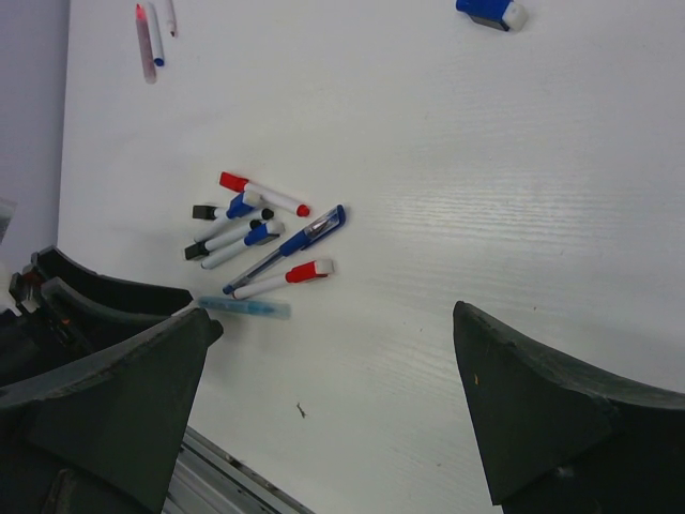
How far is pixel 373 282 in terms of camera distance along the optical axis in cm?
27.9

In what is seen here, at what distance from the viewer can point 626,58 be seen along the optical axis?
190 mm

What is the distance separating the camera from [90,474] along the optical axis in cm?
8.1

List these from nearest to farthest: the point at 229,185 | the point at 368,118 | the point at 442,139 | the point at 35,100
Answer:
the point at 442,139 < the point at 368,118 < the point at 229,185 < the point at 35,100

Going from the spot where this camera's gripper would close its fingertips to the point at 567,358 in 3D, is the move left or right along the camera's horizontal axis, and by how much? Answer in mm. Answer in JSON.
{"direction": "right", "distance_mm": 55}

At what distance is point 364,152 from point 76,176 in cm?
53.6

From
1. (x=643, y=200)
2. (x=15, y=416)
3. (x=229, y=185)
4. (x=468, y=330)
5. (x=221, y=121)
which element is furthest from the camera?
(x=221, y=121)

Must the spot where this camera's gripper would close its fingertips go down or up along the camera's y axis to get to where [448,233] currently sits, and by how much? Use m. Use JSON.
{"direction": "up", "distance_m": 0.034}

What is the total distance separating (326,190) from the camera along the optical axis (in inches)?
12.02

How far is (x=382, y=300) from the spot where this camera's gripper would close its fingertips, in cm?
12.9

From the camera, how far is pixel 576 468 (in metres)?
0.069

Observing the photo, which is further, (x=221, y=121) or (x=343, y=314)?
(x=221, y=121)

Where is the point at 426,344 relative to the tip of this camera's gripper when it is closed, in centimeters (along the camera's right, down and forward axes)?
(5.5, 3.1, 10.4)

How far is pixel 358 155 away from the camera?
0.288m

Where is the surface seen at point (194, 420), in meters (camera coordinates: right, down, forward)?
(-0.148, 0.158, 0.415)

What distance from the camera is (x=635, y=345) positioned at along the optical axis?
18.7cm

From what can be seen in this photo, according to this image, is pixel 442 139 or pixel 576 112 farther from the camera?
pixel 442 139

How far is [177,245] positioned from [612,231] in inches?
15.11

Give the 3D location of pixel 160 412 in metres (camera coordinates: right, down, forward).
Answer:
(-0.048, 0.040, 0.110)

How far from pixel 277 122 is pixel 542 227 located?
22.1cm

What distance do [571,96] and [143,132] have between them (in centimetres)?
45.0

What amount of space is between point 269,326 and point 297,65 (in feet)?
0.679

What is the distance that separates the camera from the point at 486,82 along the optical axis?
0.759 ft

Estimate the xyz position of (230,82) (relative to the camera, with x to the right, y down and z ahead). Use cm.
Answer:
(-10.3, -16.1, 38.1)

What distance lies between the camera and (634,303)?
0.187 meters

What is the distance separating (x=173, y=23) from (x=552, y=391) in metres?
0.510

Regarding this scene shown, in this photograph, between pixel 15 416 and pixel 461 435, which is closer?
pixel 15 416
